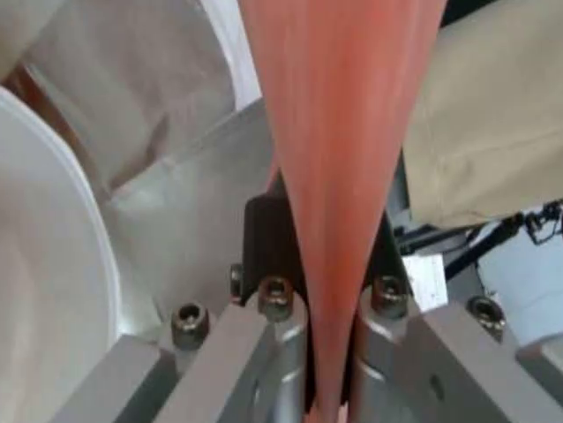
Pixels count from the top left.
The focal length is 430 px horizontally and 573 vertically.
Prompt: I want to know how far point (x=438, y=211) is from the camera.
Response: 90.7cm

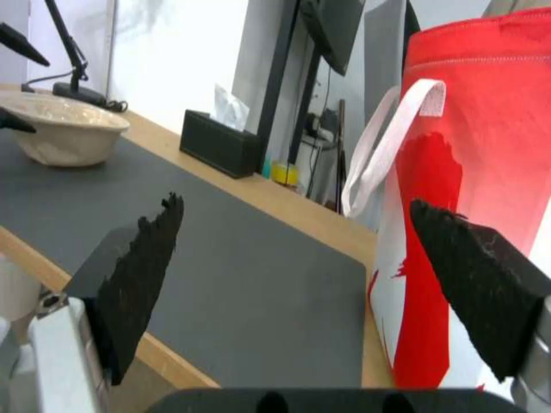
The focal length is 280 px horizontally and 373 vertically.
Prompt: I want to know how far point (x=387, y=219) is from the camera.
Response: 32.8cm

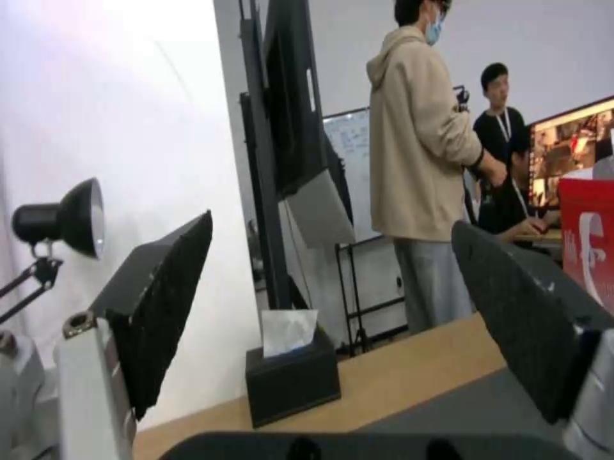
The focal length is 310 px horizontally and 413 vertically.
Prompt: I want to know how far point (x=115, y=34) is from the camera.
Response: 74.9cm

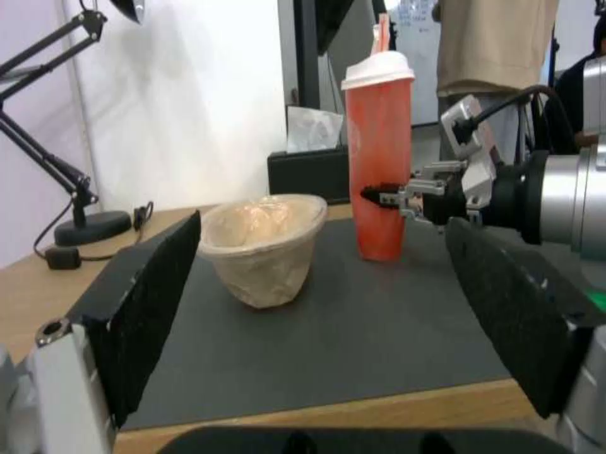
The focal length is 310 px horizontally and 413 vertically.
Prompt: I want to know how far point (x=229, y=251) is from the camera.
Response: 26.6cm

